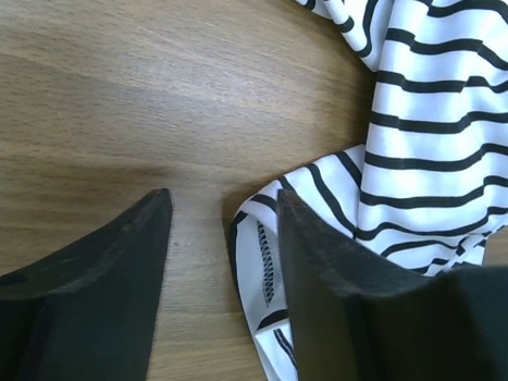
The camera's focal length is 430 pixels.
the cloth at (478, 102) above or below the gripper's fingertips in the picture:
above
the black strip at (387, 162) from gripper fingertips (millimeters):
88
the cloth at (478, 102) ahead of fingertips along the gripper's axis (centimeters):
6.9
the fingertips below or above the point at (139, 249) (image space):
above
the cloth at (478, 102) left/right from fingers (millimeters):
right 124
